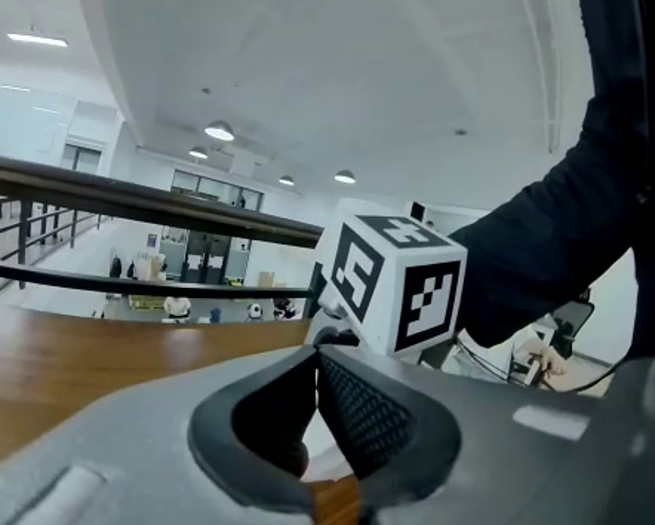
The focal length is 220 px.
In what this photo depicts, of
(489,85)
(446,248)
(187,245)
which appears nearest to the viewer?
(446,248)

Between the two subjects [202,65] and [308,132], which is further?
[308,132]

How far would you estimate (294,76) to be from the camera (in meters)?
3.166

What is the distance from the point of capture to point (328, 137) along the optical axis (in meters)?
5.409

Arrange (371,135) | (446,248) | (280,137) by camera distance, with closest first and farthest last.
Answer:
(446,248) < (371,135) < (280,137)

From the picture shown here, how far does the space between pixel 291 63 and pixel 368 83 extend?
134.7cm

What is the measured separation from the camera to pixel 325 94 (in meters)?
3.611

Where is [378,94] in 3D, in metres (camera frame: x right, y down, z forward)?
(0.942, -2.986, 3.307)

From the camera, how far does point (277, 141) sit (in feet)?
20.237

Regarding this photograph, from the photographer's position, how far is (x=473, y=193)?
4.409 metres

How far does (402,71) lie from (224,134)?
10.013 ft

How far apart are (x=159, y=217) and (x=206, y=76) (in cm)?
476.5

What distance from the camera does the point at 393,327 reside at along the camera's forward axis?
131mm

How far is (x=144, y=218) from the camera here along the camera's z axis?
16.27 inches

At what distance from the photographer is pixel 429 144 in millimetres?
4562

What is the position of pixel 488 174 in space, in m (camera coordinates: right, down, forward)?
(3.497, -1.831, 4.021)

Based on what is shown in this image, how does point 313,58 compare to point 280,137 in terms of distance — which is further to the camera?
point 280,137

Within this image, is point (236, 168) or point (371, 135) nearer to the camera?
point (371, 135)

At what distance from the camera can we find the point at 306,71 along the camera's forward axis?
9.910ft

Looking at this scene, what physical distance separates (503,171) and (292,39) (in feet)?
15.194

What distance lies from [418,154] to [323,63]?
3269 millimetres

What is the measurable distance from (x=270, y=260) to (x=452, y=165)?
7.520 m

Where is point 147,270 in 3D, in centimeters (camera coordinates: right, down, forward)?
(-594.7, 39.0, 621.9)
